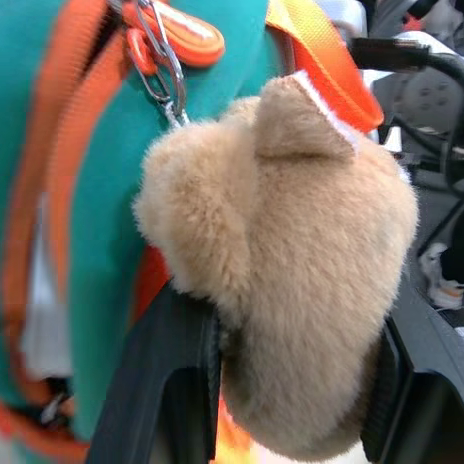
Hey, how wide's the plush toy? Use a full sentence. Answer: The true width of the plush toy is 4.0 cm.
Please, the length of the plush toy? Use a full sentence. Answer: The longest visible dimension of the plush toy is 5.7 cm.
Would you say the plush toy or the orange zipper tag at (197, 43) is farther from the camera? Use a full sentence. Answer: Comparing the orange zipper tag at (197, 43) and the plush toy, the more distant object is the orange zipper tag.
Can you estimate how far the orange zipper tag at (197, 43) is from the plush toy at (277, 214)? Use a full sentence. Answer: From the plush toy at (277, 214) to the orange zipper tag at (197, 43) it is 5.2 cm.
